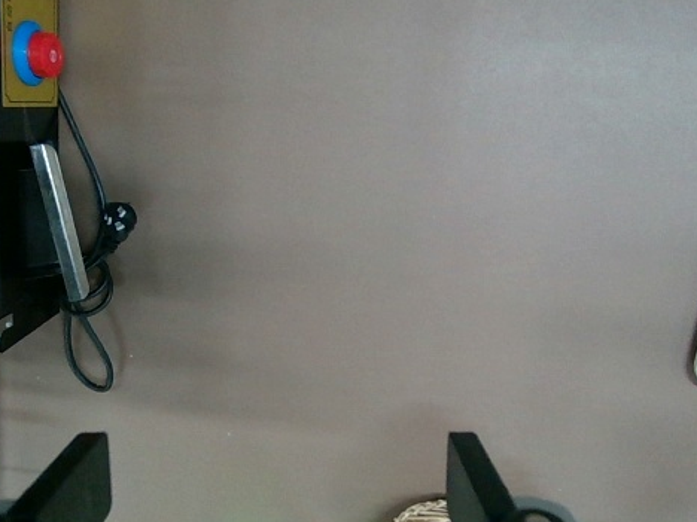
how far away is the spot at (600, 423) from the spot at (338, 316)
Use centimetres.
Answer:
32.4 centimetres
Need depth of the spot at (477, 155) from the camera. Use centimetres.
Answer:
59.2 centimetres
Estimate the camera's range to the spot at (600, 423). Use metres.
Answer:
0.668 metres
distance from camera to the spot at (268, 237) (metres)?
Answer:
0.620 metres
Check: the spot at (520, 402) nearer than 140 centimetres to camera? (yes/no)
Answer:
yes
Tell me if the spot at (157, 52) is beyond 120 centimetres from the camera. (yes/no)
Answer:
no
